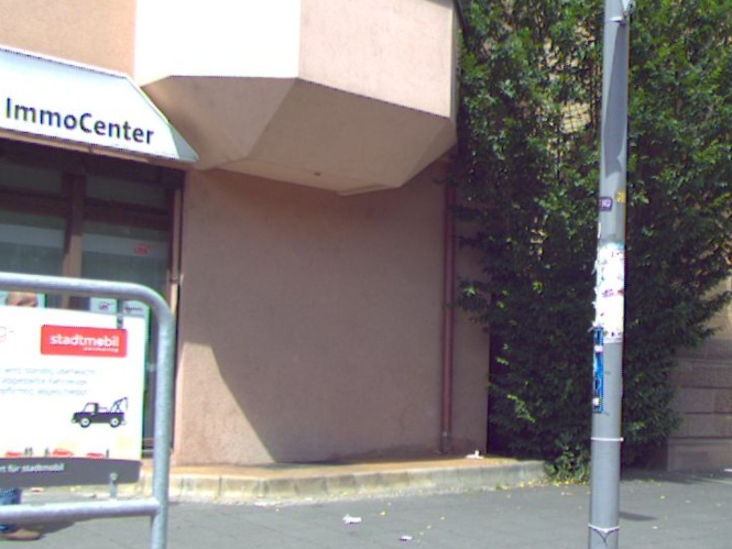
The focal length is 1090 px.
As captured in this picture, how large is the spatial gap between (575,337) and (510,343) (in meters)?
0.71

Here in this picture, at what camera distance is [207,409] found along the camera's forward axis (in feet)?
34.9

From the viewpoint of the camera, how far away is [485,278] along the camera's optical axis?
12.9 meters

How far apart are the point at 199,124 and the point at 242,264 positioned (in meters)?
1.53

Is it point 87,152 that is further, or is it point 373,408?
point 373,408

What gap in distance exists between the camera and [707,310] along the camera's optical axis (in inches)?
486

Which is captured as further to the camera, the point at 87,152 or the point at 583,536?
the point at 87,152

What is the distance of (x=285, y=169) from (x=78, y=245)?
208 cm

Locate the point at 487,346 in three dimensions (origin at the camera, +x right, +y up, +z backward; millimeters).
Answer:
(1733, -977, -15383)

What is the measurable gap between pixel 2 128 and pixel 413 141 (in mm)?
3637

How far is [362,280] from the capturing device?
467 inches

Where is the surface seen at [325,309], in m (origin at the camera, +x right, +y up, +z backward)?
(-0.41, -0.36, -11.53)

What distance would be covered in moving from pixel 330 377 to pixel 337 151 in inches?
96.8

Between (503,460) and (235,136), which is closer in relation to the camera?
(235,136)

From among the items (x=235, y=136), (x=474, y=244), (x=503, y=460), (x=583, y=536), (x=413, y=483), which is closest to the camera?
(x=583, y=536)

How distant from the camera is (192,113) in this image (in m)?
9.97

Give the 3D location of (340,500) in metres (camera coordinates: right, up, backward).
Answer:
(-0.21, -1.89, -9.44)

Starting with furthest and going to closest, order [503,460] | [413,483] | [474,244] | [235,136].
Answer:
[474,244]
[503,460]
[413,483]
[235,136]

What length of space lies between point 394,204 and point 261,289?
1.95m

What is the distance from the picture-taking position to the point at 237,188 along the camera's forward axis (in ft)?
35.9

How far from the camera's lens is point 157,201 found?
11073 mm

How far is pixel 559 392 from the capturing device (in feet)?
39.4

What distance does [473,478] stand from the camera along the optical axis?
1116 centimetres
